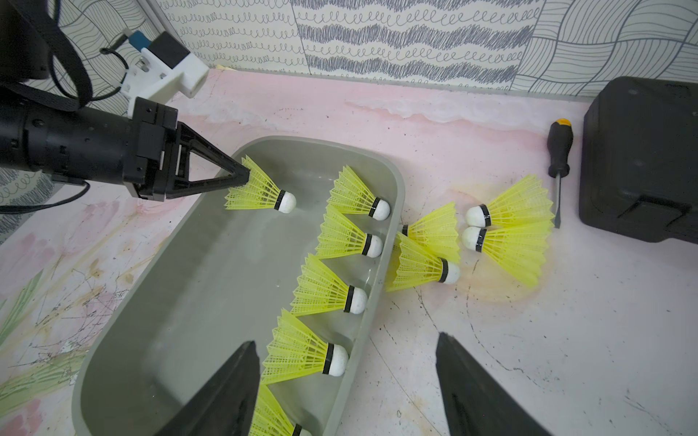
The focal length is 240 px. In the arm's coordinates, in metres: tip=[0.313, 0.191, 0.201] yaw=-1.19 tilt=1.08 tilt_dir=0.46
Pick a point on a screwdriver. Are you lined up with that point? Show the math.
Screwdriver: pixel (561, 137)
Spot straight below the gripper: (373, 380)
Offset right in the picture ≈ 0.266 m
Offset up in the picture ≈ 0.251 m
Picture right, in the arm's axes = (cos(yaw), sin(yaw)) = (cos(-1.19), sin(-1.19)) = (0.372, -0.928)
Picture up, in the arm's axes = (-sin(yaw), cos(yaw)) = (0.928, 0.372)
Move = offset right × picture right + offset up × picture up = 0.266 × (0.372, -0.928) + 0.251 × (0.928, 0.372) = (0.332, -0.153) m
Target = tip + move = (0.313, 0.191) + (0.332, -0.153) = (0.645, 0.038) m
Distance to move = √(0.332² + (-0.153)²) = 0.366 m
Lined up (within 0.02 m)? 0.366 ≥ 0.02, so no
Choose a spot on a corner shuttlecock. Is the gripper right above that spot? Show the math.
Corner shuttlecock: pixel (299, 356)
Spot straight below the gripper: (373, 380)
Offset right in the picture ≈ -0.065 m
Offset up in the picture ≈ 0.015 m
Picture right, in the arm's axes = (cos(yaw), sin(yaw)) = (cos(-1.19), sin(-1.19)) = (0.372, -0.928)
Picture up, in the arm's axes = (-sin(yaw), cos(yaw)) = (0.928, 0.372)
Move = offset right × picture right + offset up × picture up = -0.065 × (0.372, -0.928) + 0.015 × (0.928, 0.372) = (-0.010, 0.066) m
Target = tip + move = (0.313, 0.191) + (-0.010, 0.066) = (0.303, 0.257) m
Distance to move = √((-0.010)² + 0.066²) = 0.067 m
Lined up (within 0.02 m)? 0.067 ≥ 0.02, so no
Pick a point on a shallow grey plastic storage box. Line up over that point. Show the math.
Shallow grey plastic storage box: pixel (207, 298)
Spot straight below the gripper: (373, 380)
Offset right in the picture ≈ -0.208 m
Offset up in the picture ≈ 0.083 m
Picture right, in the arm's axes = (cos(yaw), sin(yaw)) = (cos(-1.19), sin(-1.19)) = (0.372, -0.928)
Picture up, in the arm's axes = (-sin(yaw), cos(yaw)) = (0.928, 0.372)
Move = offset right × picture right + offset up × picture up = -0.208 × (0.372, -0.928) + 0.083 × (0.928, 0.372) = (0.000, 0.224) m
Target = tip + move = (0.313, 0.191) + (0.000, 0.224) = (0.313, 0.415) m
Distance to move = √(0.000² + 0.224²) = 0.224 m
Already lined up (within 0.02 m)? 0.224 ≥ 0.02, so no
